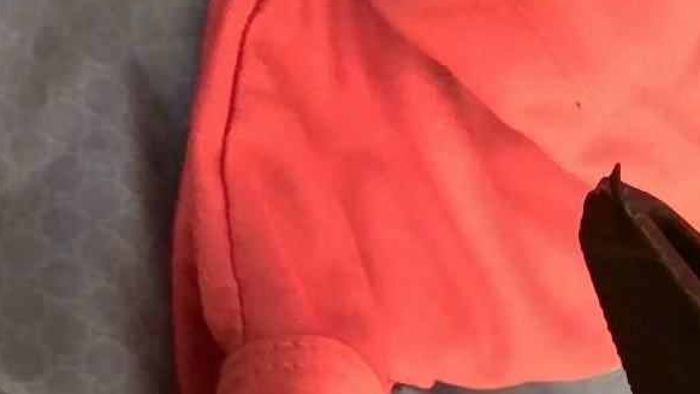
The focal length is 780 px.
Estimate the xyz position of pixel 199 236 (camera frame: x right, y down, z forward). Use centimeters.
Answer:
(-2.5, 0.6, 12.6)

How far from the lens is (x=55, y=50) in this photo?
0.122 metres

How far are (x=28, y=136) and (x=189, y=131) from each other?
26 millimetres

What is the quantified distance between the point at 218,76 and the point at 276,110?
0.043 ft

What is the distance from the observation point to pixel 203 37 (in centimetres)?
12.7

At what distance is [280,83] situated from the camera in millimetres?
133

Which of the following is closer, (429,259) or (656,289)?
(656,289)

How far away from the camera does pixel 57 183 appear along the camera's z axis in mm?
122

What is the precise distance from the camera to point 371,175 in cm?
14.0

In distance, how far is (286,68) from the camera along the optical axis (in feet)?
0.435

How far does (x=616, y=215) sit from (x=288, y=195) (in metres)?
0.051

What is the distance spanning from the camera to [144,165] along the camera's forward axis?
0.417 ft

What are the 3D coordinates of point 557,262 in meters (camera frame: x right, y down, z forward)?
(0.037, 0.012, 0.152)

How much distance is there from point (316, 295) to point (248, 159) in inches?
1.04

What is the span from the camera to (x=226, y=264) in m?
0.128

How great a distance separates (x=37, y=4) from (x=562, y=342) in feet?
0.364

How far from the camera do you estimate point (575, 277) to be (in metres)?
0.154

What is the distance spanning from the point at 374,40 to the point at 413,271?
4.1 cm

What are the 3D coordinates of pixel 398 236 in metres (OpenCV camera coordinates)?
(0.008, 0.007, 0.142)
